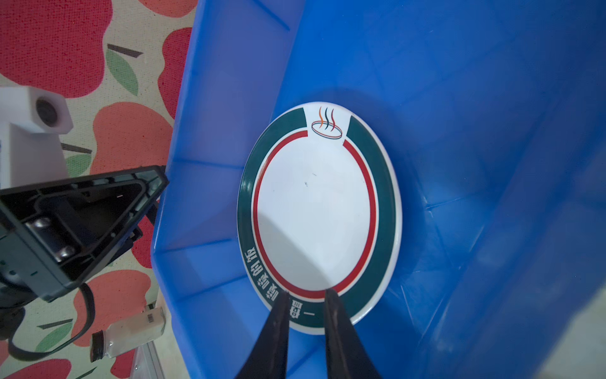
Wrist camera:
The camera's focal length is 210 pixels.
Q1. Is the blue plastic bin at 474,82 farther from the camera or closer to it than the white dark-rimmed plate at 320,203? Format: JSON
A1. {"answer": "closer"}

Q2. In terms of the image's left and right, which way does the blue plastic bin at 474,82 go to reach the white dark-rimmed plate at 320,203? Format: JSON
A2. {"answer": "left"}

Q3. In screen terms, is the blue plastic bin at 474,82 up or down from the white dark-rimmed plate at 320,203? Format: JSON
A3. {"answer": "up"}

